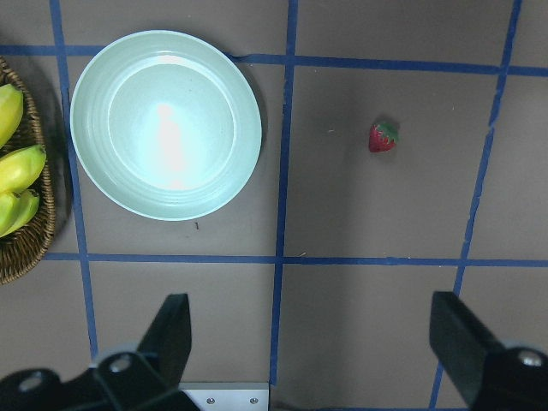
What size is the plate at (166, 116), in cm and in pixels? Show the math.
Actual size ≈ 19.5 cm
Edges: (70, 125), (260, 125)
Size in pixels = 260 − 70 = 190 px
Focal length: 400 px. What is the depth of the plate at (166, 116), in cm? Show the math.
Depth = focal length × actual size ÷ size in pixels = 400 × 19.5 ÷ 190 = 41.1 cm
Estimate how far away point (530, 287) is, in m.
0.533
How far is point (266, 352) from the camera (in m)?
0.542
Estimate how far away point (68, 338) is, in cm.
51.9
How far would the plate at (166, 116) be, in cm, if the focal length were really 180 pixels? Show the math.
Depth = focal length × actual size ÷ size in pixels = 180 × 19.5 ÷ 190 = 18.5 cm
